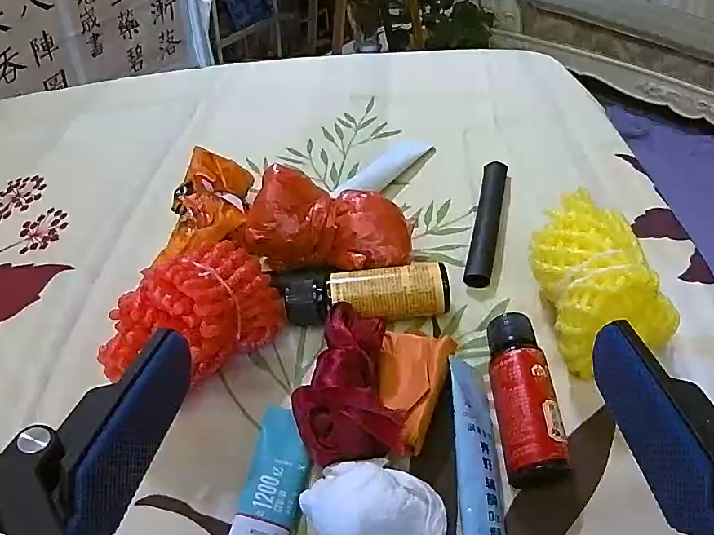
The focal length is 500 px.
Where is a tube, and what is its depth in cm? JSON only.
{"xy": [277, 472], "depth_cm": 15.8}
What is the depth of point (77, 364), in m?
0.197
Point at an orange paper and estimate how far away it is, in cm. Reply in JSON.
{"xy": [414, 361], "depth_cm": 18.8}
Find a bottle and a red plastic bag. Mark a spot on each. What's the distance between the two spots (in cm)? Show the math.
Bottle: at (536, 453), depth: about 14.9 cm
Red plastic bag: at (300, 225), depth: about 22.7 cm
Difference across the image: about 11.7 cm
Depth difference = 22.7 - 14.9 = 7.8 cm
Distance = sqrt(difference across the image^2 + depth difference^2) = sqrt(11.7^2 + 7.8^2) = 14.1 cm
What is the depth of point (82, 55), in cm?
93.9
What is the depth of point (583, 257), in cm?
19.2
